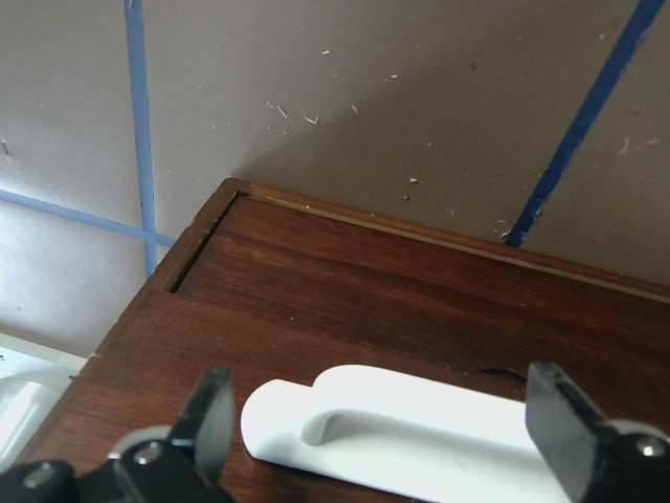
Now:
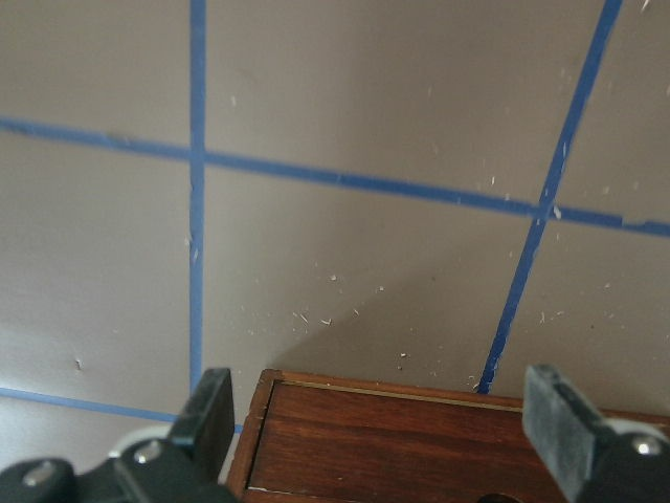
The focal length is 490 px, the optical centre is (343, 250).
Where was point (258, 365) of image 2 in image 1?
[220, 171]
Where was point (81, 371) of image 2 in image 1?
[10, 155]
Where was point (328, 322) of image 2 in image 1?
[314, 121]
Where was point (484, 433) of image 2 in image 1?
[503, 294]
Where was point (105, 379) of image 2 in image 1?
[40, 170]
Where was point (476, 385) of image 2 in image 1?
[506, 233]
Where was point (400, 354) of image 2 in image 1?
[409, 179]
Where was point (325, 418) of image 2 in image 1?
[292, 245]
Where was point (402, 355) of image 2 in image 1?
[412, 181]
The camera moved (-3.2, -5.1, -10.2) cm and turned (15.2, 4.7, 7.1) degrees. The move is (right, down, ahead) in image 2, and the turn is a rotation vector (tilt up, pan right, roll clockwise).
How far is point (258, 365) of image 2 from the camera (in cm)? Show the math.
Match in image 1: (220, 171)
Lens distortion: small
With the camera's turn undone = (220, 171) rotated by (-15.2, -4.7, -7.1) degrees = (176, 320)
Shift in x = 176 - 258 = -82 px
Pixels from centre = 176 - 343 = -167 px
Depth = (focal length * move right - pixels from centre * move ahead) / shift = (490 * (-3.2) - (-167) * (-10.2)) / (-82) = (-1568 - 1703.4) / (-82) = -3271.4 / (-82) = 39.9 cm
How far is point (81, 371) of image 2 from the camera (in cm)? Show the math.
Match in image 1: (10, 155)
Lens distortion: small
With the camera's turn undone = (10, 155) rotated by (-15.2, -4.7, -7.1) degrees = (-52, 331)
Shift in x = -52 - 81 = -133 px
Pixels from centre = -52 - 343 = -395 px
Depth = (focal length * move right - pixels from centre * move ahead) / shift = (490 * (-3.2) - (-395) * (-10.2)) / (-133) = (-1568 - 4029) / (-133) = -5597 / (-133) = 42.1 cm
